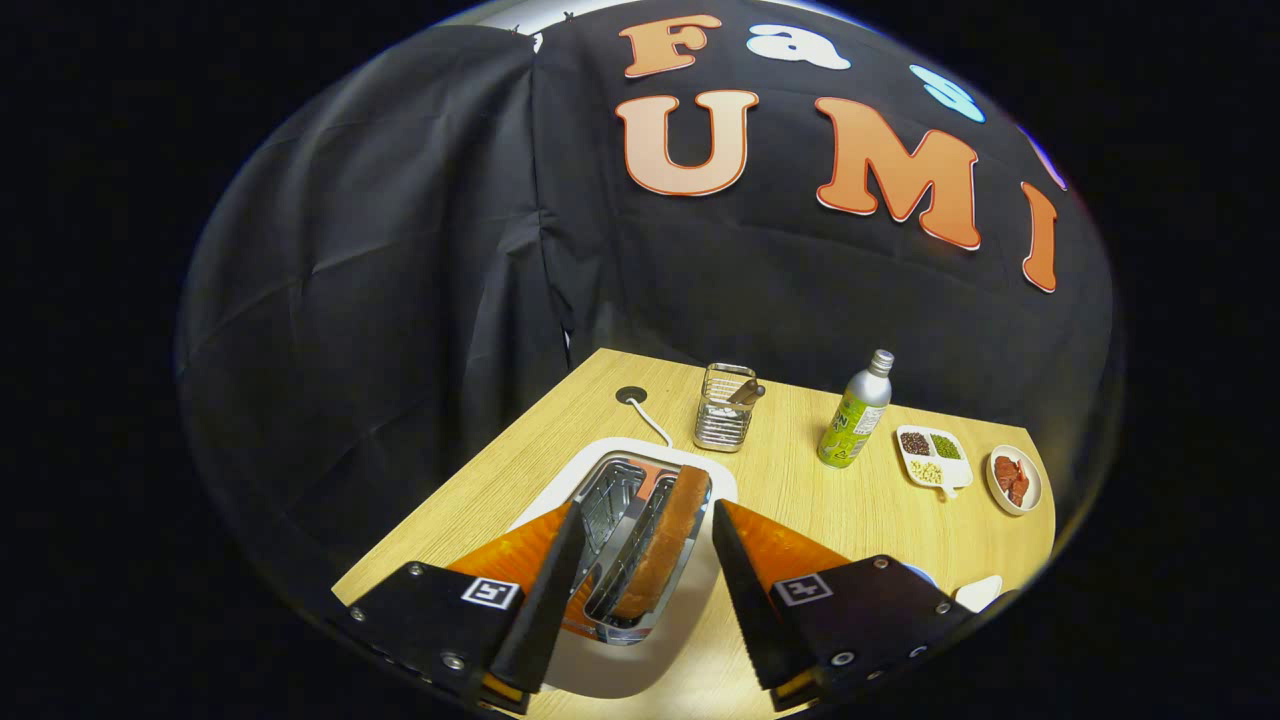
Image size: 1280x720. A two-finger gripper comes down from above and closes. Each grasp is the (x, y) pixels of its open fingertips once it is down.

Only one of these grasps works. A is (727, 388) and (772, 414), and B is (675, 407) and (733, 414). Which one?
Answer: A

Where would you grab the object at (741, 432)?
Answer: [[715, 395], [774, 400]]

